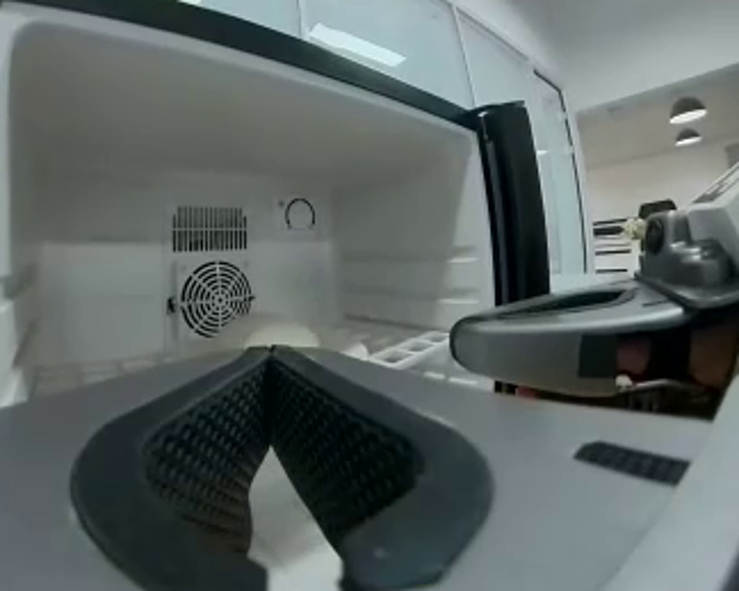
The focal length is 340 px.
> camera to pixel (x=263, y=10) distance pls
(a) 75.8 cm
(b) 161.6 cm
a
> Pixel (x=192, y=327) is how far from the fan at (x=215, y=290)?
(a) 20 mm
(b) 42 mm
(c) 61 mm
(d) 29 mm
b
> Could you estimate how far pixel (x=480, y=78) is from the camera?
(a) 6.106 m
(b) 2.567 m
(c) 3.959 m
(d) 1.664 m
d
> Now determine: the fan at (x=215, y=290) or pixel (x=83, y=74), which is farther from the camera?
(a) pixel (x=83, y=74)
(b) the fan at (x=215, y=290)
b
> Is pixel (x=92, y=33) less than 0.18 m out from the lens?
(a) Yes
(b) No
a
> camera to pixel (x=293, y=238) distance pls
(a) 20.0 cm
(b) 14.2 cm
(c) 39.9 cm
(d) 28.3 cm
c
